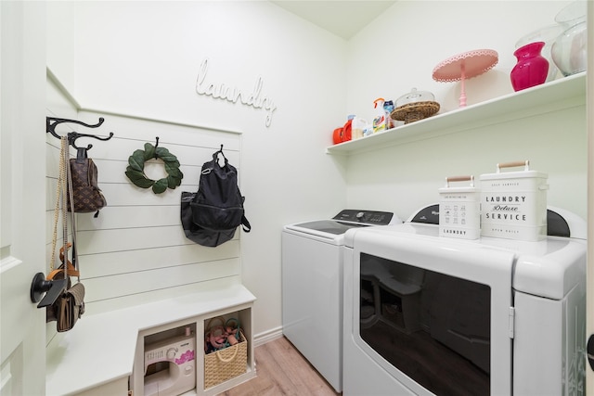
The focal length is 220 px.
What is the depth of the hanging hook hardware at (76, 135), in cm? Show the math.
Edge pixels: (46, 132), (113, 133)
Real span ≈ 28.9 cm
Span in the image = √((113 - 46)² + (133 - 132)²) = 67 px
Depth = focal length × real span / span in the image = 220 × 28.9 / 67 = 94.9 cm
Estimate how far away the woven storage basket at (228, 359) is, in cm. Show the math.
Edge pixels: (241, 330), (205, 389)
Real span ≈ 43.3 cm
Span in the image = √((241 - 205)² + (389 - 330)²) = 69 px
Depth = focal length × real span / span in the image = 220 × 43.3 / 69 = 138.1 cm
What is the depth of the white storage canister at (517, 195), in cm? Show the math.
Edge pixels: (513, 161), (513, 239)
Real span ≈ 30.0 cm
Span in the image = 239 - 161 = 78 px
Depth = focal length × real span / span in the image = 220 × 30.0 / 78 = 84.6 cm
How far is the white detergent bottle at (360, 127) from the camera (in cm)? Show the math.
Edge pixels: (359, 117), (354, 139)
Real span ≈ 19.9 cm
Span in the image = √((359 - 354)² + (139 - 117)²) = 23 px
Depth = focal length × real span / span in the image = 220 × 19.9 / 23 = 190.3 cm
